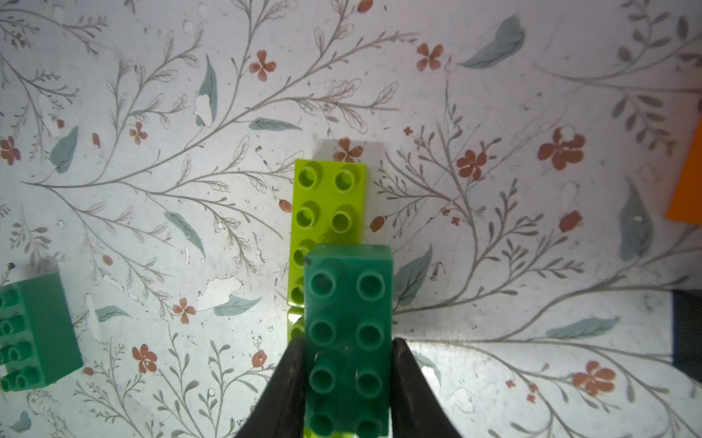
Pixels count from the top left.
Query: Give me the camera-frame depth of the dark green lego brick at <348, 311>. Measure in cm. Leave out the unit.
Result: 8.9
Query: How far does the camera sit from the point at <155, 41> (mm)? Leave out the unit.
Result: 141
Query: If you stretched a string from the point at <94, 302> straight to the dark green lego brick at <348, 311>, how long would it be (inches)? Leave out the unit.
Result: 7.4
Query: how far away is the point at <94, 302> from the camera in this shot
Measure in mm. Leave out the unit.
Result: 165
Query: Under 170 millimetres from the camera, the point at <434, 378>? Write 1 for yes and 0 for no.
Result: 1
